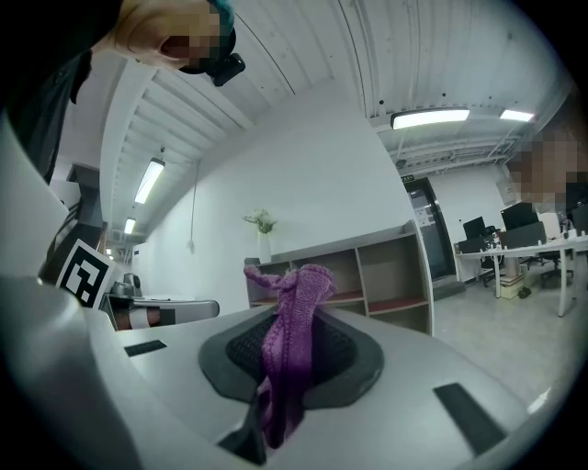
- Report the depth value at point (182, 194). Give it in cm. Roughly is fine.
= 173
- Is it point (201, 211) or point (173, 203) that's farther from the camera?
= point (173, 203)
- What depth would a depth sensor at the camera report for point (202, 311) (cm)? Roughly is fine.
= 14
- Which would the camera see as farther away: point (383, 267) or point (283, 108)?
= point (283, 108)
